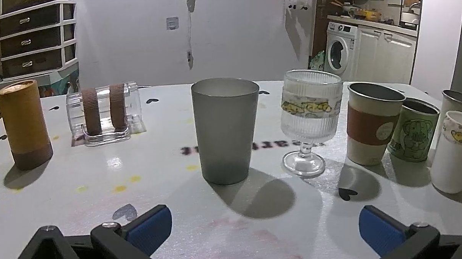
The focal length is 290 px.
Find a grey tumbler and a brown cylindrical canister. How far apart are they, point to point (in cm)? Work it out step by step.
Grey tumbler: at (224, 103), depth: about 27.9 cm
Brown cylindrical canister: at (27, 155), depth: about 30.7 cm
Offset in the image plane: about 31.1 cm
Depth offset = 30.7 - 27.9 = 2.8 cm
Total distance = sqrt(offset in the image plane^2 + depth offset^2) = sqrt(31.1^2 + 2.8^2) = 31.2 cm
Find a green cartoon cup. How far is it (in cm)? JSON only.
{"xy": [413, 136], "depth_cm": 38.5}
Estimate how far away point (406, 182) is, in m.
0.350
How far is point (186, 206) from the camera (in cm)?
29.3
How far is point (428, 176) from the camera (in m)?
0.366
